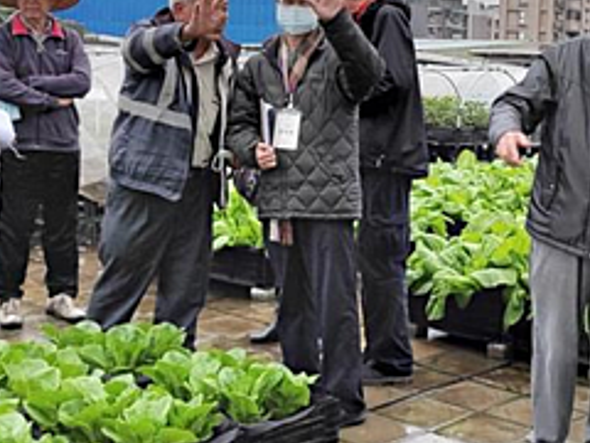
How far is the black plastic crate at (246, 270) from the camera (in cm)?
632.0
